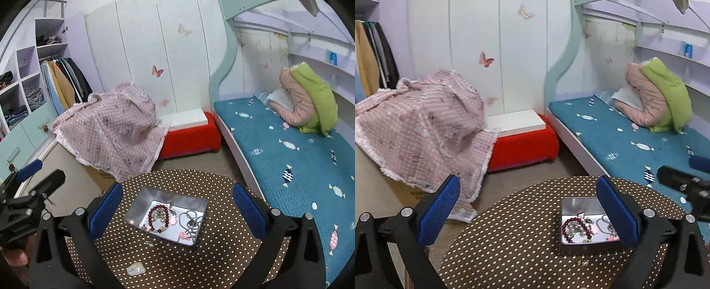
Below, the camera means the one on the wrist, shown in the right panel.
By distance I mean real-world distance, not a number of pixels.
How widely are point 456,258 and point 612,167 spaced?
810 mm

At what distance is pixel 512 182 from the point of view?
51.78 inches

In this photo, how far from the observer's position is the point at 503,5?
0.972 m

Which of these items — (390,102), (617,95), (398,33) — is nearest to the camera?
(390,102)

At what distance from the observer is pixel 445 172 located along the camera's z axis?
27.36 inches

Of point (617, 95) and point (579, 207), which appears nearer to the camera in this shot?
point (579, 207)

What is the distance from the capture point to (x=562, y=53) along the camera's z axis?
52.25 inches

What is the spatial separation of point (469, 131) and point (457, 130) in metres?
0.158

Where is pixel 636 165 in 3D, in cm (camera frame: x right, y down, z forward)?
(57.5, 12.8, 81.7)

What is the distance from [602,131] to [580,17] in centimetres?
100.9

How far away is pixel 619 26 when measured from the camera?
4.195 feet

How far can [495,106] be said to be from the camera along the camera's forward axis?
1421 millimetres

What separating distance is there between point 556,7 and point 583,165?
1.266 meters

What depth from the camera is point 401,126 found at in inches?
21.68

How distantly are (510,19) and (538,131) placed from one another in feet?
2.999

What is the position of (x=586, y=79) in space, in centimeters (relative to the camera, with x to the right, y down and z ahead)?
(53.5, -62.6, 152.1)

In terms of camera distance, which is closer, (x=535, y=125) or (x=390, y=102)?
(x=390, y=102)

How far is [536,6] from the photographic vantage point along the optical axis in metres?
1.037

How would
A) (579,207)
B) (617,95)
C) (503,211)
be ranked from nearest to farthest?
(579,207)
(503,211)
(617,95)

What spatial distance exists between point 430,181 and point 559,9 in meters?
1.550

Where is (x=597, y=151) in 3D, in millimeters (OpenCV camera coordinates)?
(376, 48, 945)

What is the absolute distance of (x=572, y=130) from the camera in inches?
46.24

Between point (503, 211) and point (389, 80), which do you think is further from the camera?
point (389, 80)
